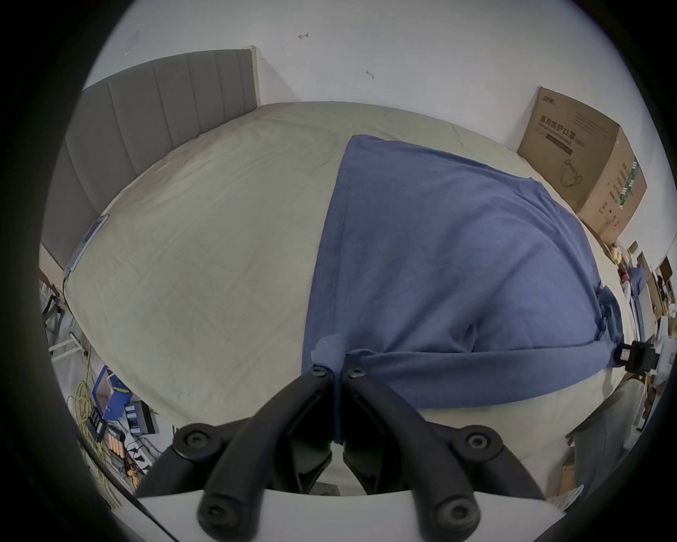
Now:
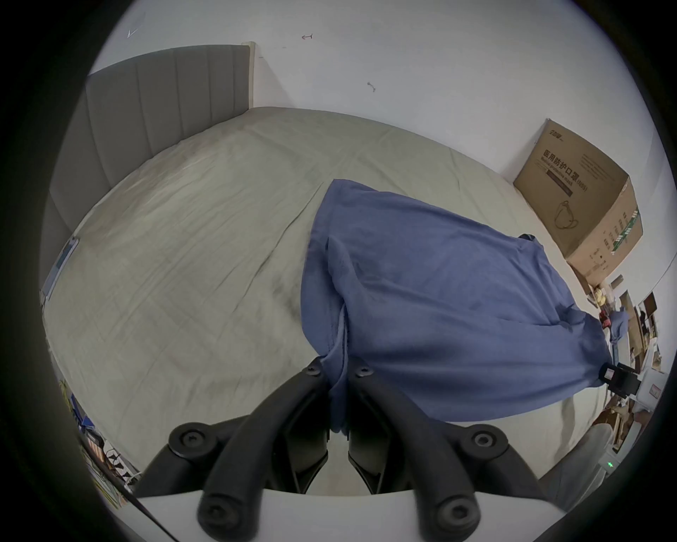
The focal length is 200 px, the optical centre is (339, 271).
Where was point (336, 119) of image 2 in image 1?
[342, 106]
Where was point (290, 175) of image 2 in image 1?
[313, 140]
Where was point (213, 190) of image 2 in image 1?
[245, 155]
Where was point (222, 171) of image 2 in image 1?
[250, 144]
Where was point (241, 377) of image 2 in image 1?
[288, 263]
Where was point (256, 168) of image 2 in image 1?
[281, 138]
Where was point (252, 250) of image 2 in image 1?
[291, 182]
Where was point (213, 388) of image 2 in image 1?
[258, 278]
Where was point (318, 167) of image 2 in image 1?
[336, 134]
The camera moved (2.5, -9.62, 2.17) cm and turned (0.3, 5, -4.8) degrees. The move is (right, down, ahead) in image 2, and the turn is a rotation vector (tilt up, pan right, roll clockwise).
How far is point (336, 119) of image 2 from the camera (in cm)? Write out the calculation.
Match in image 1: (342, 106)
Lens distortion: too large to triangulate
Estimated depth ≈ 64.4 cm
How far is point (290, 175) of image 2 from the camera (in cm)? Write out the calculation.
Match in image 1: (313, 140)
Lens distortion: too large to triangulate
Estimated depth ≈ 31.4 cm
